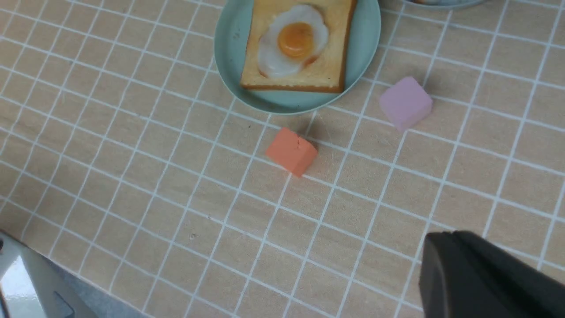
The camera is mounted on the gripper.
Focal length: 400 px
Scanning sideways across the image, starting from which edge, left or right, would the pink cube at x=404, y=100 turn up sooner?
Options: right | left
right
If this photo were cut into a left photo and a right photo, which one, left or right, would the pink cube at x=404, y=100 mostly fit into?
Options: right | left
right
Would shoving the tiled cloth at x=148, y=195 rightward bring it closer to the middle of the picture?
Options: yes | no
yes
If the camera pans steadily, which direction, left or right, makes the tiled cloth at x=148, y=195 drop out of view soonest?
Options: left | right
right
